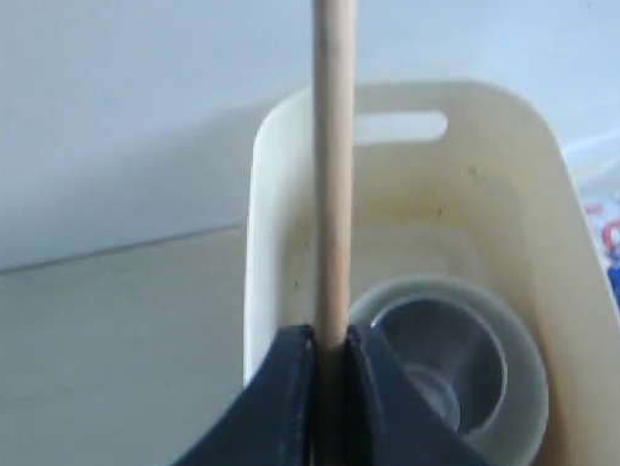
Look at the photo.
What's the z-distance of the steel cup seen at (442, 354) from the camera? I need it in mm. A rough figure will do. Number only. 384
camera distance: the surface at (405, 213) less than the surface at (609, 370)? no
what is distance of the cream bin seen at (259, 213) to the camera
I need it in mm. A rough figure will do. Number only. 346
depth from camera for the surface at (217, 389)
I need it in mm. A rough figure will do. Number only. 422
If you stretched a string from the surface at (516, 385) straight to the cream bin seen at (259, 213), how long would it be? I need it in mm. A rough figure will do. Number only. 174
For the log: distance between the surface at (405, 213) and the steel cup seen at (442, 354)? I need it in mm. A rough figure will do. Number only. 129
